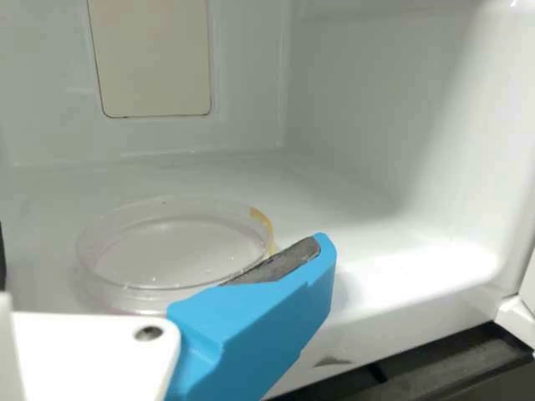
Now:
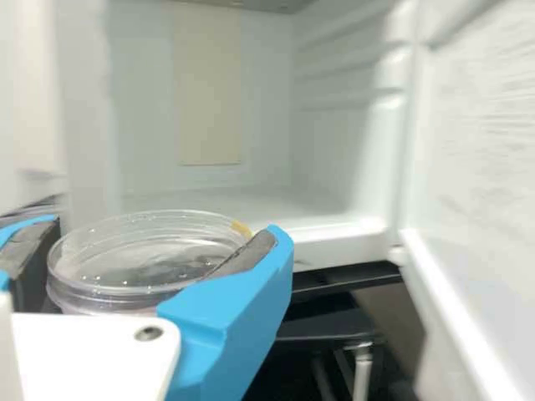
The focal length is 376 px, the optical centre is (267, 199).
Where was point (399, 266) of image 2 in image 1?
[513, 339]
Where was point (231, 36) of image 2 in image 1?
out of view
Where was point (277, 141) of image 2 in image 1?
[268, 77]
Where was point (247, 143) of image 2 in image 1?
[219, 80]
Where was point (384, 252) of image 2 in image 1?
[492, 312]
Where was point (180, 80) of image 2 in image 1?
out of view
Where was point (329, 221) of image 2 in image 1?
[380, 249]
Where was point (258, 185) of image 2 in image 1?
[238, 149]
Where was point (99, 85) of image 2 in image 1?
out of view
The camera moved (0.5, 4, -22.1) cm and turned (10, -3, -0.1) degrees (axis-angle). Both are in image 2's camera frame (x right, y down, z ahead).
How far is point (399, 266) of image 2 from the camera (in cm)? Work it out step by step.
Same point in image 1: (513, 339)
Lens distortion: small
Without the rotation = (513, 339) rotated by (-10, 3, 0.1) degrees = (566, 428)
Parallax in x = 566 - 399 = 167 px
Pixels from centre = 566 - 267 = 299 px
Depth = (focal length × move right - pixels from centre × move ahead) / parallax = (376 × 0.5 - 299 × (-22.1)) / 167 = (188 - (-6607.9)) / 167 = 6795.9 / 167 = 40.7 cm
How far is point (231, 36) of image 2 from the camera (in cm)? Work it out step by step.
Same point in image 1: out of view, so can't triangulate
Depth by eye ≈ 54.5 cm
